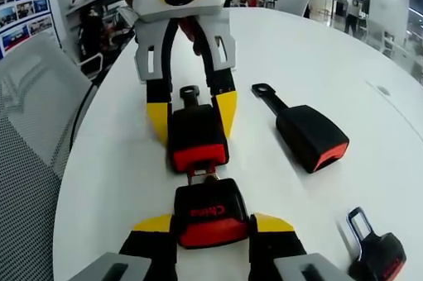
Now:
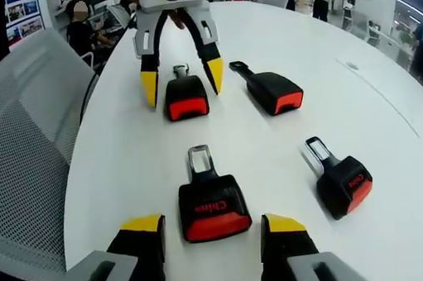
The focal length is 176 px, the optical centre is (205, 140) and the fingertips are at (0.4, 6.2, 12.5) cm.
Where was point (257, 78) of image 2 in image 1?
[290, 117]
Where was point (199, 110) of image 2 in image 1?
[215, 159]
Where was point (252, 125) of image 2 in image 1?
[283, 186]
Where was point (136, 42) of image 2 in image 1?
[139, 63]
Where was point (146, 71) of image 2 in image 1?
[152, 102]
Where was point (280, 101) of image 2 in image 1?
[323, 157]
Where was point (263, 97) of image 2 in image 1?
[299, 146]
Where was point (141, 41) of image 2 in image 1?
[144, 62]
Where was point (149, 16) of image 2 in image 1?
[153, 27]
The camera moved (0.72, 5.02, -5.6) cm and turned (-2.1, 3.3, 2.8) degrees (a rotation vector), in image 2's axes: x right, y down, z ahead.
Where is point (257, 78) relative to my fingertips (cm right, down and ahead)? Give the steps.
Same point in image 1: (290, 117)
Lens distortion: too large to triangulate
Estimated depth ≈ 22.7 cm
Right of the camera ≈ 7.1 cm
Down from the camera ≈ -8.5 cm
From the fingertips = (right, down, depth) − fingertips = (7.1, -8.5, 22.7) − (0.4, 6.2, 12.5) = (6.7, -14.7, 10.2) cm
Is that point where the fingertips would close? no
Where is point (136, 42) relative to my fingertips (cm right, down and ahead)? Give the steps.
Same point in image 1: (139, 63)
Lens distortion: too large to triangulate
Estimated depth ≈ 19.1 cm
Right of the camera ≈ -9.0 cm
Down from the camera ≈ -12.7 cm
From the fingertips = (right, down, depth) − fingertips = (-9.0, -12.7, 19.1) − (0.4, 6.2, 12.5) = (-9.4, -18.9, 6.6) cm
Is that point where the fingertips would close? no
